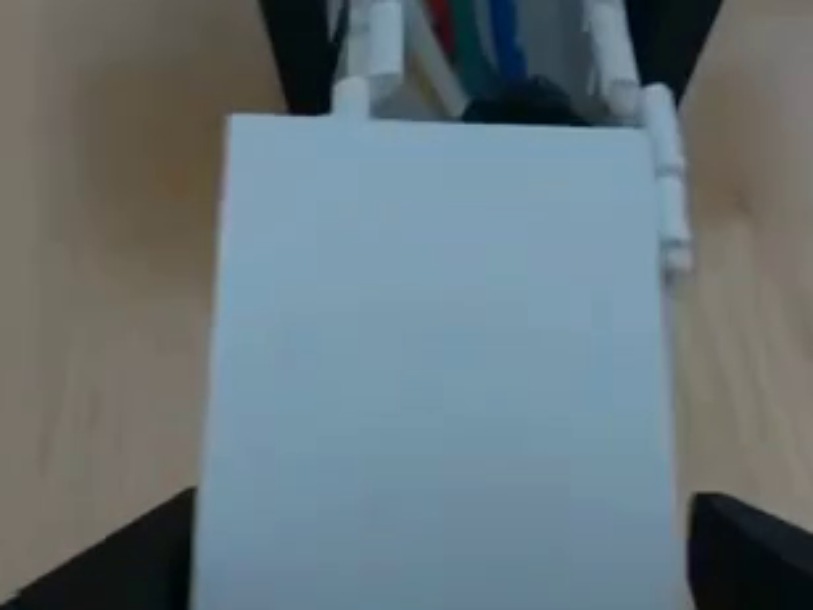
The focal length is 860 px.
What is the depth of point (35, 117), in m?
0.169
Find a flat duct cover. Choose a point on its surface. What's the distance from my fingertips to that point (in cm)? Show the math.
Where the fingertips would meet: at (452, 530), depth ≈ 10.9 cm
Flat duct cover: at (436, 458), depth ≈ 8.2 cm
Ahead = object depth - fingertip depth = 8.2 - 10.9 = -2.7 cm
Right of the fingertips ≈ -0.4 cm
Down from the fingertips ≈ -1.1 cm
Straight-line distance = sqrt(ahead^2 + right^2 + down^2) = sqrt((-2.7)^2 + (-0.4)^2 + (-1.1)^2) = 2.9 cm
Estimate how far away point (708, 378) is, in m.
0.152
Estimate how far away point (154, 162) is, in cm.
16.5
